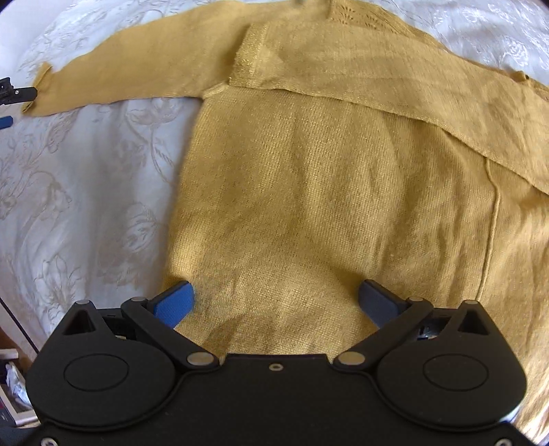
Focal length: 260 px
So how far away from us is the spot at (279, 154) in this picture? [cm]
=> 14.4
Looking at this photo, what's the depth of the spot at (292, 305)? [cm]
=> 12.4
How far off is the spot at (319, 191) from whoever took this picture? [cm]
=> 13.6
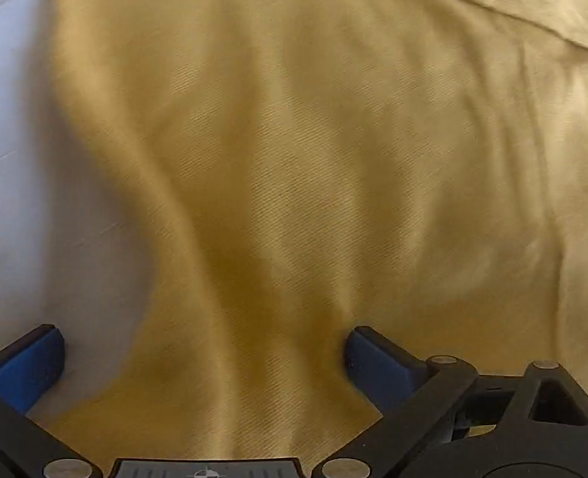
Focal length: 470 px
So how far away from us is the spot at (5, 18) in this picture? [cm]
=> 15.2
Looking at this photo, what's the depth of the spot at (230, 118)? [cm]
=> 15.7
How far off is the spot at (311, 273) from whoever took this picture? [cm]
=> 14.9
